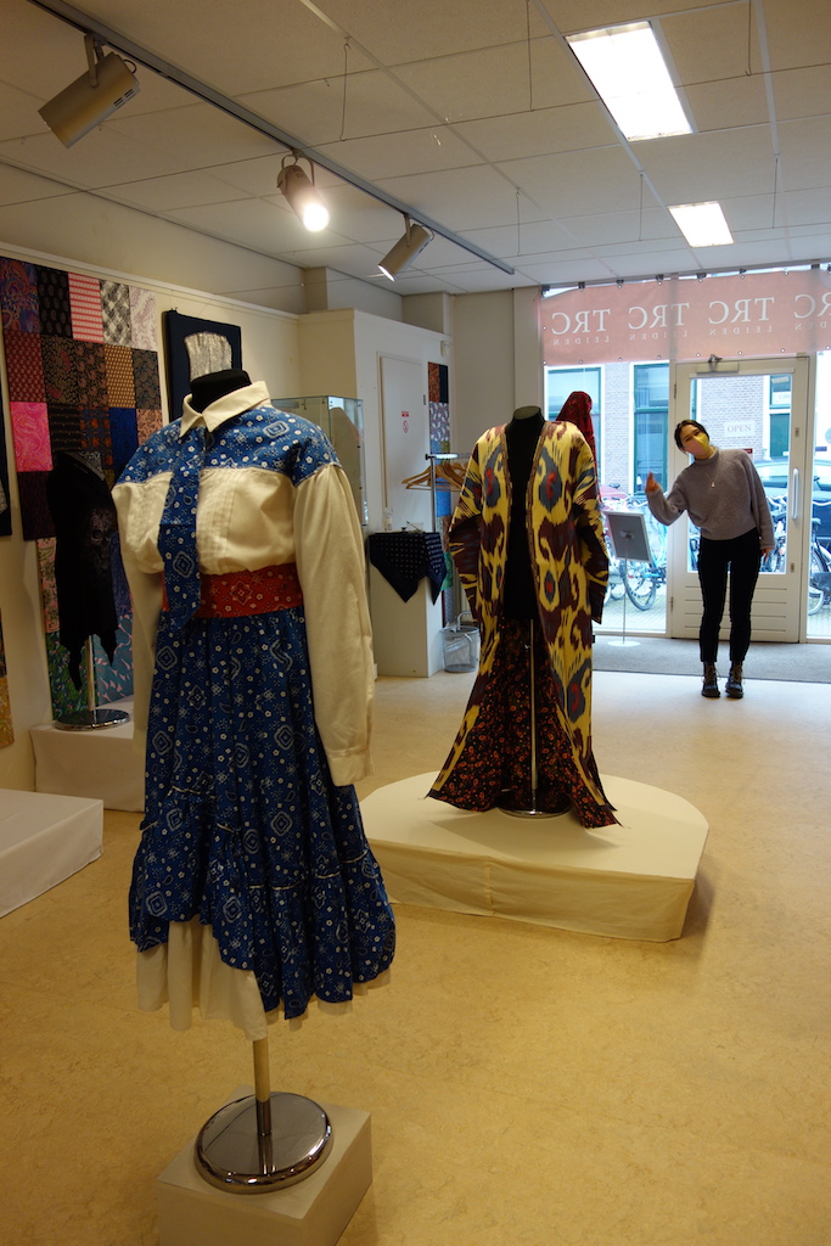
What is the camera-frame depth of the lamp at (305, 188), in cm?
392.9
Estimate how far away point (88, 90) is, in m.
2.74
